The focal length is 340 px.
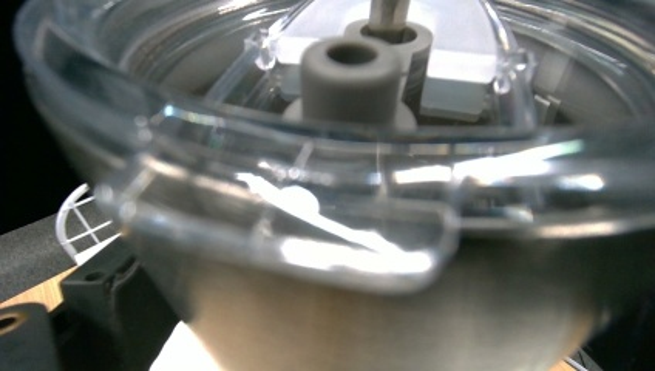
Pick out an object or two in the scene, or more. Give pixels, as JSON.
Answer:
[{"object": "grey tube-shaped spout", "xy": [351, 73]}]

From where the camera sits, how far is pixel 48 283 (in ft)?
1.471
